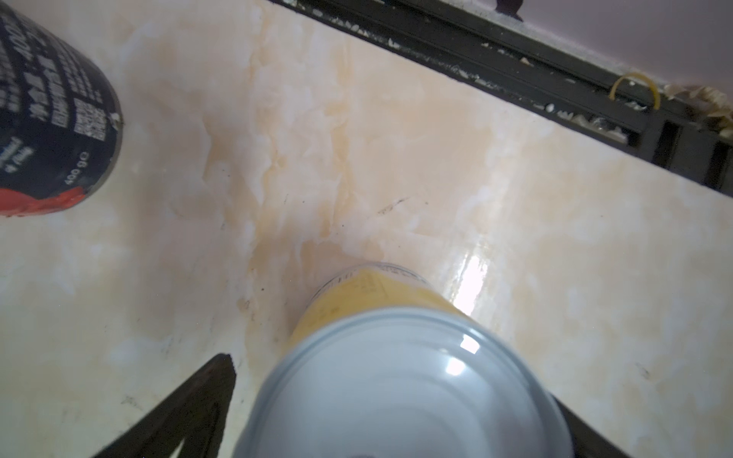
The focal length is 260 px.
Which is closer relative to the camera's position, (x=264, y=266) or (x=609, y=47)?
(x=264, y=266)

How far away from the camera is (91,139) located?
0.10m

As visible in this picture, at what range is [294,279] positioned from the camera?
0.383 ft

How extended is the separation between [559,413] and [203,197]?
14.1 cm

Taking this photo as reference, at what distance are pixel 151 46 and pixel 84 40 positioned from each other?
0.101ft

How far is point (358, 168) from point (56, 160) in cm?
11.4

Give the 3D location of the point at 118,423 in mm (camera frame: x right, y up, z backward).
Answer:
(-106, -87, -115)

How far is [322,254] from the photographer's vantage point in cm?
11.7

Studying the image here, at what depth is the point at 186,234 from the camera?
0.12 meters

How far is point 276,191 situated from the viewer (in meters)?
0.12

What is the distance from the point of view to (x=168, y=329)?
0.379 ft

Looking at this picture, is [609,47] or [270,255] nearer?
[270,255]

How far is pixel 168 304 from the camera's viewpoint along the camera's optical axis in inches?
4.56

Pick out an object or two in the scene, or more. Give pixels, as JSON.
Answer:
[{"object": "upright yellow can", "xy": [380, 292]}, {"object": "dark tomato can", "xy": [48, 119]}]

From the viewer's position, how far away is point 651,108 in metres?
0.14

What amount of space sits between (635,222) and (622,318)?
0.137ft

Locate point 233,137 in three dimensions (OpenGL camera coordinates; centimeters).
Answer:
(-5.6, 3.4, -11.8)
